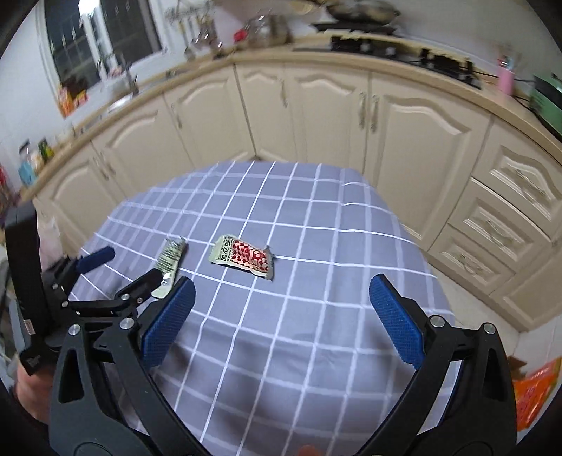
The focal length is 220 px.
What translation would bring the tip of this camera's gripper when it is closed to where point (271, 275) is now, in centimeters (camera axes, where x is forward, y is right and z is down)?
(6.6, -1.1, 1.7)

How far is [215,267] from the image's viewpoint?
212 mm

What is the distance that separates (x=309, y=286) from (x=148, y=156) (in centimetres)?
112.2

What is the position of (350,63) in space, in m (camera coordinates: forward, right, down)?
(0.560, 0.226, -0.511)

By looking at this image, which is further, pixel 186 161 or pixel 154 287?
pixel 186 161

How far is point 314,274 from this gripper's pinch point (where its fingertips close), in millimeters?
70

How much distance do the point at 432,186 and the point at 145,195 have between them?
82.9 centimetres

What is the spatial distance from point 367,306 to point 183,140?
3.910 feet

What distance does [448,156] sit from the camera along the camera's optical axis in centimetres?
51.0

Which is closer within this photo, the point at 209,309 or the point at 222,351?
the point at 222,351

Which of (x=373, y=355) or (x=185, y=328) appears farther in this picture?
(x=185, y=328)

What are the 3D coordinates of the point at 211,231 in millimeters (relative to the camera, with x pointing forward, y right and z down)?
(244, -82, 17)

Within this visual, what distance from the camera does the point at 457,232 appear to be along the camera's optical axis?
2.062ft

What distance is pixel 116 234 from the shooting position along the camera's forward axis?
0.270m

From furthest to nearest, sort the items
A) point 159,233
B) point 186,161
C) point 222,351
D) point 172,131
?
point 186,161
point 172,131
point 159,233
point 222,351

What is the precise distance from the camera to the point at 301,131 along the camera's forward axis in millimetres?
982

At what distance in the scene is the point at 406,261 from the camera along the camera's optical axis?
181mm

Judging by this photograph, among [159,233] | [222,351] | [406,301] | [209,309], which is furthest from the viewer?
[159,233]

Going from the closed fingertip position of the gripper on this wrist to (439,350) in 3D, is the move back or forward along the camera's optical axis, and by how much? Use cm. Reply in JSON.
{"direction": "back", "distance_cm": 8.1}

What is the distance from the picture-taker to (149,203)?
0.302m

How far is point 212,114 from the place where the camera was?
3.557 ft

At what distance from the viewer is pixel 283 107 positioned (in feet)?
3.138

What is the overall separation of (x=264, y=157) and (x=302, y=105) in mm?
600

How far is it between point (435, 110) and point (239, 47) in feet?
5.148

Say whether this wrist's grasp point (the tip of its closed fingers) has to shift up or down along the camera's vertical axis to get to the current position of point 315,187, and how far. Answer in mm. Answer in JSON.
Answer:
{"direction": "up", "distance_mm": 74}

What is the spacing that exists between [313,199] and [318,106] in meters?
0.714

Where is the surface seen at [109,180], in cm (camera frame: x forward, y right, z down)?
(84.0, -88.8, -18.7)
